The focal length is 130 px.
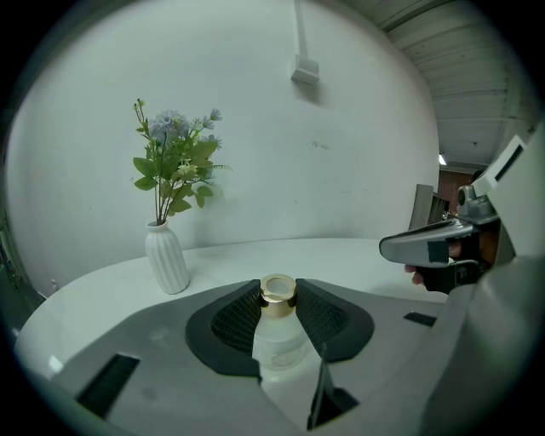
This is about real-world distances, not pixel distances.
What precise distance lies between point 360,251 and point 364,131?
0.47 m

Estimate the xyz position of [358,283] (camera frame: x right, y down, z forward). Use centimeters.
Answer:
(17.2, 13.5, 21.7)

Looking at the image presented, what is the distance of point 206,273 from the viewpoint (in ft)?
0.77

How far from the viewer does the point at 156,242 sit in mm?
149

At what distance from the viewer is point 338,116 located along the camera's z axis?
35.8cm

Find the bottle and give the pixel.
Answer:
[277,336]

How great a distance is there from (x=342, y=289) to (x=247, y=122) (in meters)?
0.39

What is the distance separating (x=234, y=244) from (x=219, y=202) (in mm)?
129

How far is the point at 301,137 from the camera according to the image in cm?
34.6

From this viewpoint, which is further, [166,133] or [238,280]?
[238,280]

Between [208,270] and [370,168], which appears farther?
[370,168]

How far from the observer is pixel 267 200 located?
0.37 meters

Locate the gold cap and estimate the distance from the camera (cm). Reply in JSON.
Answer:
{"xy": [278, 290], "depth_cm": 9.6}

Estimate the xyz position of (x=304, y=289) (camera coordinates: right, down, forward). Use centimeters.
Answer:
(2.1, 5.2, 8.3)

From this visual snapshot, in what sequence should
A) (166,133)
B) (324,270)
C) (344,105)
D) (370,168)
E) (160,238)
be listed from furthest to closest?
(370,168) > (344,105) > (324,270) > (160,238) > (166,133)

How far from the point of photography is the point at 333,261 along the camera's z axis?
294mm

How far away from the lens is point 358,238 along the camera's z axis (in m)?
0.52

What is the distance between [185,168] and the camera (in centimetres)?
13.0
